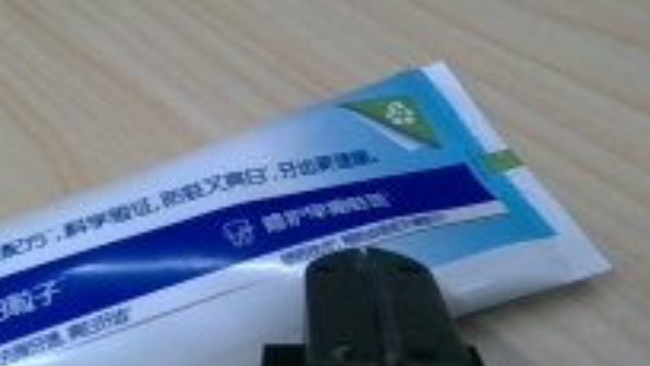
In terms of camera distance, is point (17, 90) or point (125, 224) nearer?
point (125, 224)

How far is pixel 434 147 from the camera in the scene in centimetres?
13.1

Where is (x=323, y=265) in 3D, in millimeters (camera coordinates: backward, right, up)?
(-90, 0, -11)

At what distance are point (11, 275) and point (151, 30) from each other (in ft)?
0.301

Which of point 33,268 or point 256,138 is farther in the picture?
point 256,138

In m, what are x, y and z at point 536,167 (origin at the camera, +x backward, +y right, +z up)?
(-0.143, 0.043, 0.003)

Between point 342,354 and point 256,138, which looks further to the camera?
point 256,138

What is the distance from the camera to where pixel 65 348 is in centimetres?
9.7

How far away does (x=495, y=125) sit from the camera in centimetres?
15.1

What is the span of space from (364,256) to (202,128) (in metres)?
0.074

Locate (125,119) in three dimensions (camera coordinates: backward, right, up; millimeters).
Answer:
(-159, -46, 14)

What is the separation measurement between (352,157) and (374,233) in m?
0.019

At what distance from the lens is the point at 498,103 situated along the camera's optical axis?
0.507 ft

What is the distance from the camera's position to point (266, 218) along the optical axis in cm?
10.5

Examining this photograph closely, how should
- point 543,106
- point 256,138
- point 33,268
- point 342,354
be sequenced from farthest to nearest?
point 543,106, point 256,138, point 33,268, point 342,354

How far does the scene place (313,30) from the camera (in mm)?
173

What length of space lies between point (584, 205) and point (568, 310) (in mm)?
24

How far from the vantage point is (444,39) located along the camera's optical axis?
6.59 inches

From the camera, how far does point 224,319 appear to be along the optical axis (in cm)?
9.6

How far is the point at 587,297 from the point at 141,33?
121mm

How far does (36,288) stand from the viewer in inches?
3.94

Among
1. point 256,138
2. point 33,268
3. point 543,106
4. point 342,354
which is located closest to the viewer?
point 342,354

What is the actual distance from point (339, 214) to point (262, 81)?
0.196 feet
